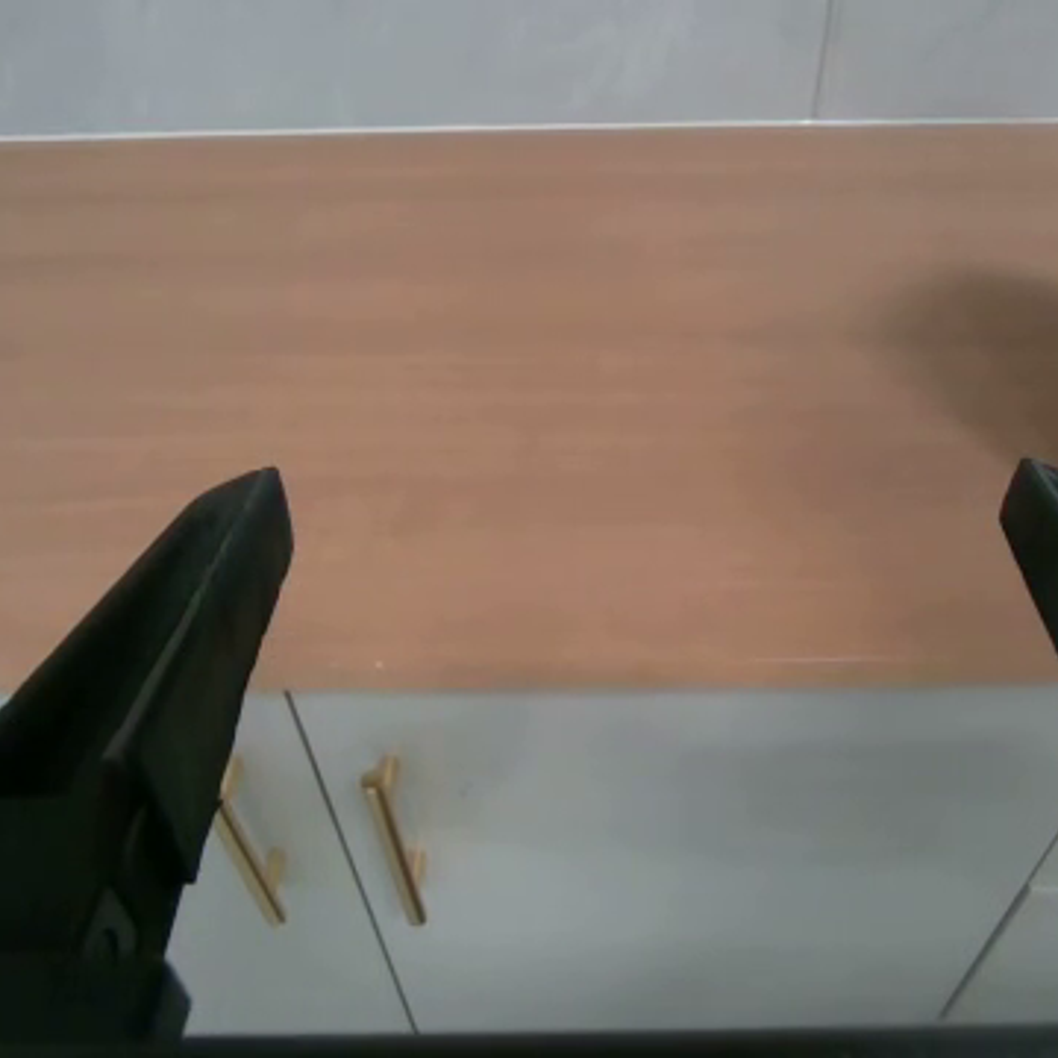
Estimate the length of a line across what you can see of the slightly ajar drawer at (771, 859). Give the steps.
True size ≈ 40.4 cm
Edges: (358, 863), (1037, 857)
Size in the image = sqrt((1037 - 358)^2 + (863 - 857)^2) = 679 px
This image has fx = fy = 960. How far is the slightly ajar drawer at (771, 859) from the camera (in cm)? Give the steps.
Distance = focal length * true size / size in the image = 960 * 40.4 / 679 = 57.1 cm
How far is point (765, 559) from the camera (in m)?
0.454
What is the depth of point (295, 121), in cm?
85.6
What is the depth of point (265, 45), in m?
0.809
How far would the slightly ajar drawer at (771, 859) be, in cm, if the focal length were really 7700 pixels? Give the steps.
Distance = focal length * true size / size in the image = 7700 * 40.4 / 679 = 458.1 cm
